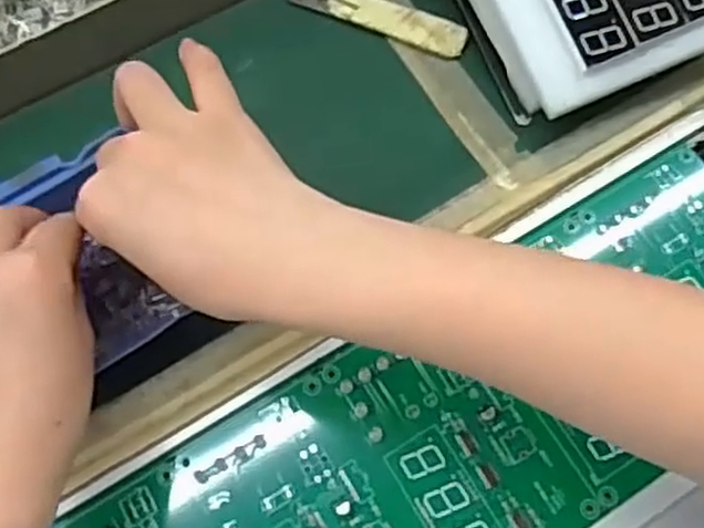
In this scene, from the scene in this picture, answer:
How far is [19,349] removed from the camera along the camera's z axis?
0.944 ft

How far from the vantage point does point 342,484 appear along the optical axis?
0.370 m

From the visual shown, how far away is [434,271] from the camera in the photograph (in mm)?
280

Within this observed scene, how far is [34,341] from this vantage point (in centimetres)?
29.1

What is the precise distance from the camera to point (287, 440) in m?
0.379

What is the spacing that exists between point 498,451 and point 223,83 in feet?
0.676

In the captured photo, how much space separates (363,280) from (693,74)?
0.807 ft

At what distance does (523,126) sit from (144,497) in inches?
10.16

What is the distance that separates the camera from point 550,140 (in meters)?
0.409

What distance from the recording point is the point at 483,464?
0.371m

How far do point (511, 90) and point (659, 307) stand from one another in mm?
184

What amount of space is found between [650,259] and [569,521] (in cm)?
13.5

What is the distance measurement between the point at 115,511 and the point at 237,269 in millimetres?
148

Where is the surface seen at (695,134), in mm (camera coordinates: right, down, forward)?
(186, -71, 426)

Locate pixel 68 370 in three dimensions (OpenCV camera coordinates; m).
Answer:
(-0.104, 0.038, 0.301)

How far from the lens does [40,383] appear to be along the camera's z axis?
0.291m

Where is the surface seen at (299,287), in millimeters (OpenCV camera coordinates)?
(-18, 8, 285)

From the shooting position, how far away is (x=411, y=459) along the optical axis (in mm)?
373
